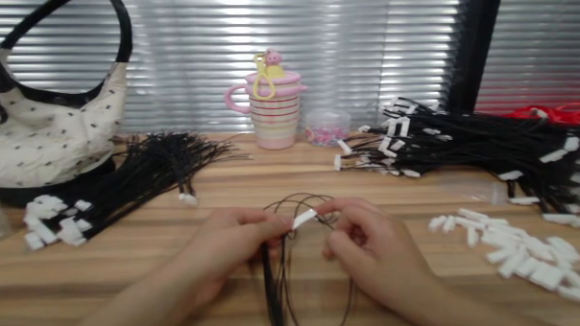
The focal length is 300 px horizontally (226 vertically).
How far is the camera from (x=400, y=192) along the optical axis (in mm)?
432

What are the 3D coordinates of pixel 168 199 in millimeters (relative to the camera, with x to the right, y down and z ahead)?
(-152, 53, 430)

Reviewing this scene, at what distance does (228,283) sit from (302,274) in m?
0.065

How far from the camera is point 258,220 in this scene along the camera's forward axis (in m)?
0.333

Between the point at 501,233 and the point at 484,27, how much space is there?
1.428ft

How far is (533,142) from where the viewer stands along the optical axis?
1.325ft

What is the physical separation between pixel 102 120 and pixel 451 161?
48.5 centimetres

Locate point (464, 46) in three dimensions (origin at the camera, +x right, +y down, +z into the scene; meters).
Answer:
(0.333, -0.287, 0.503)

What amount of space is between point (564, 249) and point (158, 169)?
0.488 metres

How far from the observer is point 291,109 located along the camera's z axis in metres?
0.501

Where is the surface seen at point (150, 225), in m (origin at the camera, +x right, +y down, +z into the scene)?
(-0.156, 0.084, 0.396)

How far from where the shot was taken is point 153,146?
0.537 m

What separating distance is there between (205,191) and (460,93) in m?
0.509

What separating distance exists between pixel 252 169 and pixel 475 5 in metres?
0.543

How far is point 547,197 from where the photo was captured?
1.274ft

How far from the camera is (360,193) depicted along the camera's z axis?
1.427 ft

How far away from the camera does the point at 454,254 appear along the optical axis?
339 mm

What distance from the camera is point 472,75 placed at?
0.518 meters
